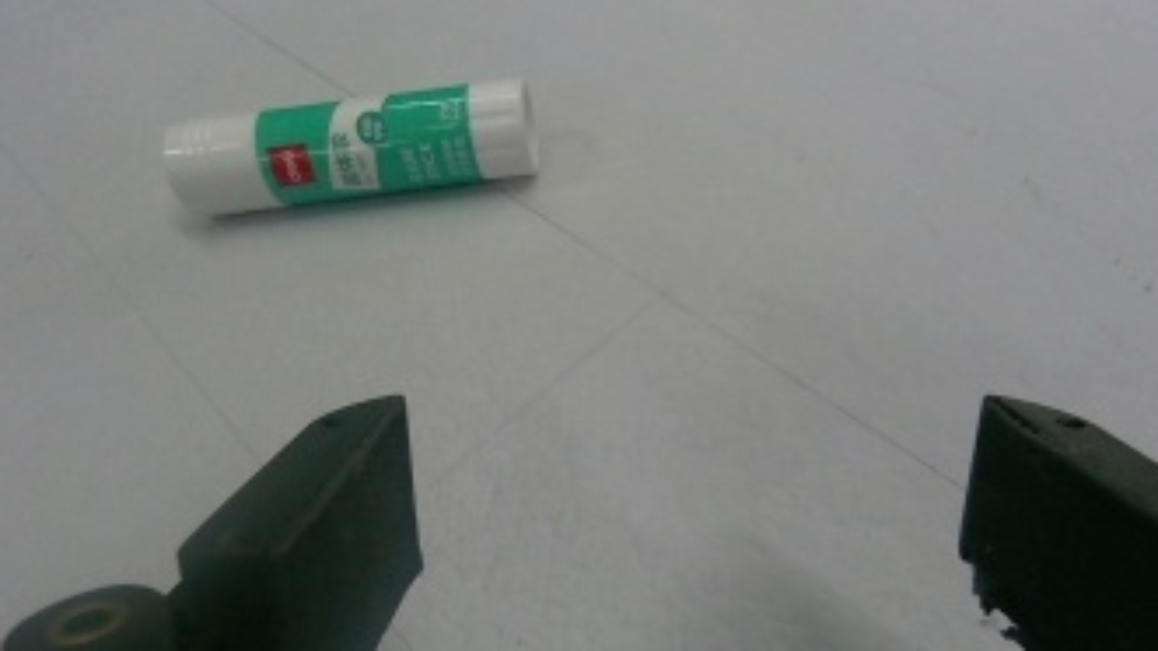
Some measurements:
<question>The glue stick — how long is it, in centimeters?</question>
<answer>9.6 centimeters.</answer>
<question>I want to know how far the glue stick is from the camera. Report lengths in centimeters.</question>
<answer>19.5 centimeters.</answer>
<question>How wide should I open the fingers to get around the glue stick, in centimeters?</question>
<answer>2.4 centimeters.</answer>
